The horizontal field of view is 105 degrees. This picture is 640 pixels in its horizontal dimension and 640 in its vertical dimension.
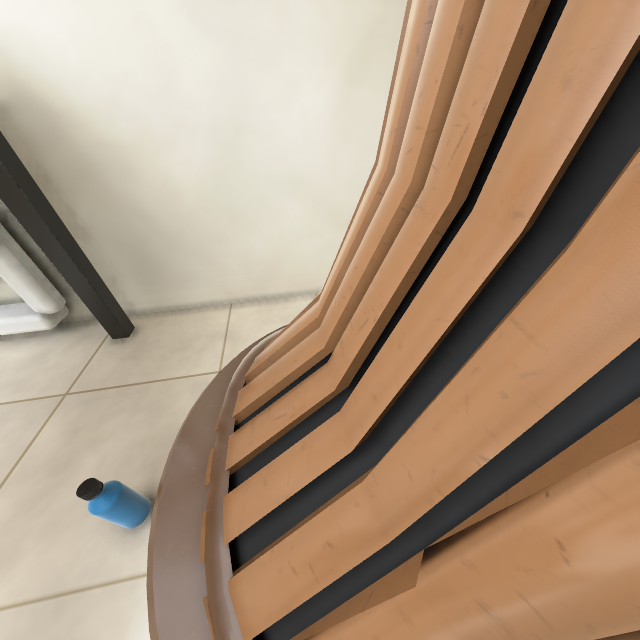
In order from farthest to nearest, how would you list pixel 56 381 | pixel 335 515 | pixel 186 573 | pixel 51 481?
pixel 56 381
pixel 51 481
pixel 186 573
pixel 335 515

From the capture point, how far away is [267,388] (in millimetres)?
312

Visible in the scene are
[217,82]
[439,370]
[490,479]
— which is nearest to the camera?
[490,479]

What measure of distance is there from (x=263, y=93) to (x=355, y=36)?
274mm

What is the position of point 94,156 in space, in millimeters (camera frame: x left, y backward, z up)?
(639, -691, 463)

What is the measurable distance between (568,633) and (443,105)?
24.4cm

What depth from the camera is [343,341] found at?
22.7 cm

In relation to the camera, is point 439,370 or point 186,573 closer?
point 439,370

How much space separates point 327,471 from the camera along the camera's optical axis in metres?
0.210

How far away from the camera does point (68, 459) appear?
23.42 inches

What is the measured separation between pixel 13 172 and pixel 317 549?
38.65 inches

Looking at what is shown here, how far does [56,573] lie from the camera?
0.446 metres

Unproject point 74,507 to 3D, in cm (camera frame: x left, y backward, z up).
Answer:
(52.4, -52.1, -40.1)

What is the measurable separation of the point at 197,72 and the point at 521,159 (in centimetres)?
87.0

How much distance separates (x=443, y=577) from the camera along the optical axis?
119 millimetres

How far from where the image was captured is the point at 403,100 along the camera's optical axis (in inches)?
6.99

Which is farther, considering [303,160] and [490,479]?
[303,160]

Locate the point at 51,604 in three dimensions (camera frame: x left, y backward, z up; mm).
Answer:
(459, -417, -487)

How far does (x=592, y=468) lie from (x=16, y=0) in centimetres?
111.3

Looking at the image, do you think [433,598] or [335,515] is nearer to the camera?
[433,598]

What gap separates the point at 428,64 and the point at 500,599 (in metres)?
0.274

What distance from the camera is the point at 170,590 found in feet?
0.784

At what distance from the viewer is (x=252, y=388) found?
0.344m
